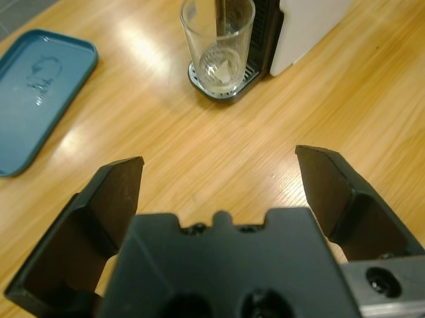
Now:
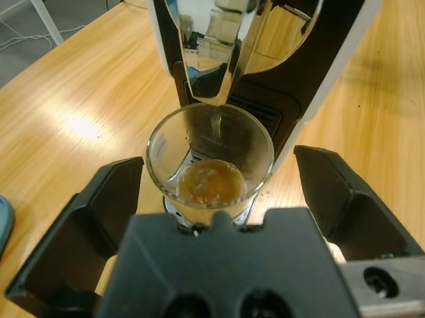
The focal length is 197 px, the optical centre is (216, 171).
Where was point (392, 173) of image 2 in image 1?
[373, 103]
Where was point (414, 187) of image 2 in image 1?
[386, 118]
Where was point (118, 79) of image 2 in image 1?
out of view
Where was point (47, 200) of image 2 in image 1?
[118, 55]
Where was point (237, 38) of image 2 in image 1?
out of view
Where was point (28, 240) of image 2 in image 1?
[103, 75]
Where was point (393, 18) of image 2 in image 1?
out of view
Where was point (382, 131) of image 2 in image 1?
[386, 71]
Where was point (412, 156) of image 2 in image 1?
[401, 98]
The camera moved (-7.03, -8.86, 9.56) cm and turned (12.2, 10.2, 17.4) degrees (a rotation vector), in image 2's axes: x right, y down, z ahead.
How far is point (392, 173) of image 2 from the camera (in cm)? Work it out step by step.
In image 1: (373, 103)
Lens distortion: small
Corrected for the turn = (373, 103) rotated by (-12.2, -10.2, -17.4) degrees = (299, 120)
Shift in x = 299 - 392 = -93 px
Pixels from centre = 299 - 216 = 83 px
Depth = (focal length * move right - pixels from centre * move ahead) / shift = (197 * (-7.03) - 83 * 9.56) / (-93) = (-1384.91 - 793.48) / (-93) = -2178.39 / (-93) = 23.4 cm
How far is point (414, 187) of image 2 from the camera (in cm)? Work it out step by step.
In image 1: (386, 118)
Lens distortion: small
Corrected for the turn = (386, 118) rotated by (-12.2, -10.2, -17.4) degrees = (313, 129)
Shift in x = 313 - 414 = -101 px
Pixels from centre = 313 - 216 = 97 px
Depth = (focal length * move right - pixels from centre * move ahead) / shift = (197 * (-7.03) - 97 * 9.56) / (-101) = (-1384.91 - 927.32) / (-101) = -2312.23 / (-101) = 22.9 cm
